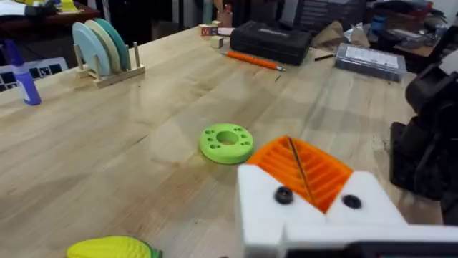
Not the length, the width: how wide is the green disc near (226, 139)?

roughly 0.09 m

